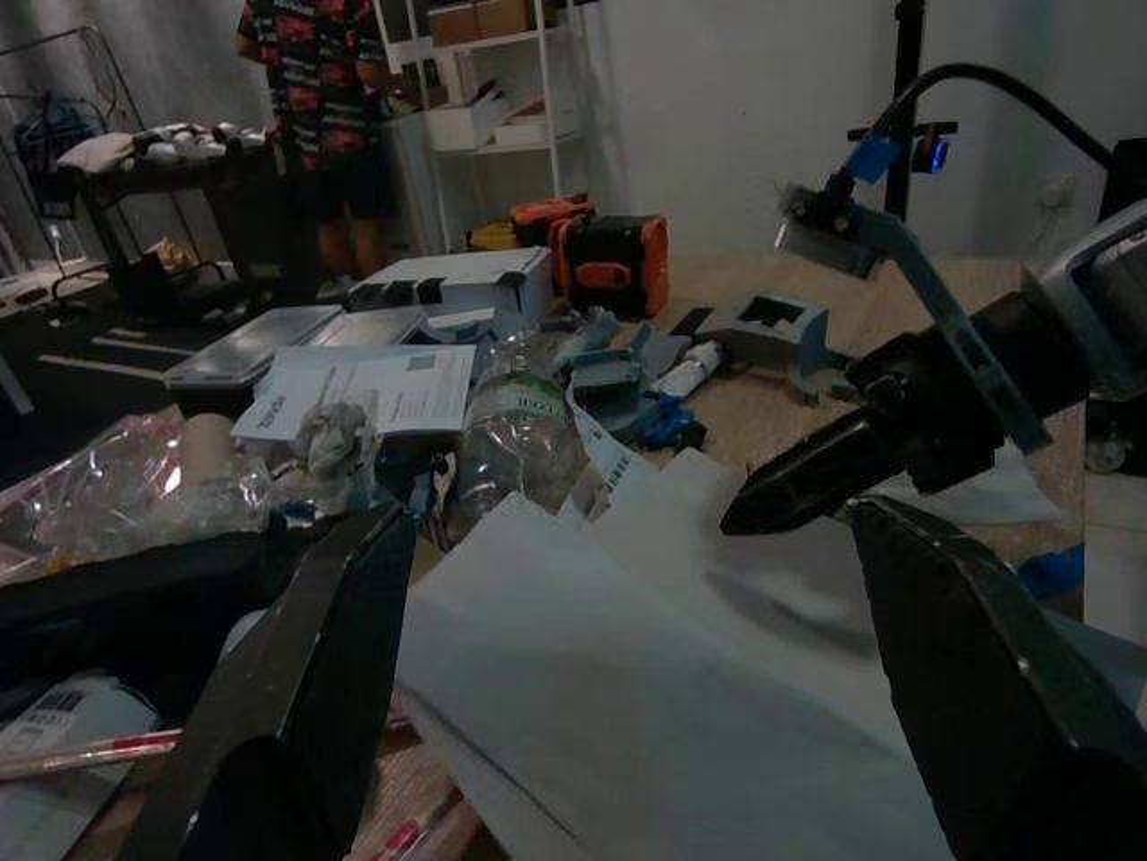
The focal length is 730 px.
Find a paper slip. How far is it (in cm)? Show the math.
Location: (413, 386)
Opposite edges: (256, 395), (466, 391)
Size in the image = √((466 − 256)² + (395 − 391)²) = 210 px
True size ≈ 13.5 cm
Distance = focal length × true size / size in the image = 730 × 13.5 / 210 = 46.9 cm
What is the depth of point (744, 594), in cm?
29.8
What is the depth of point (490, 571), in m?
0.25
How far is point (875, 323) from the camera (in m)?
0.57
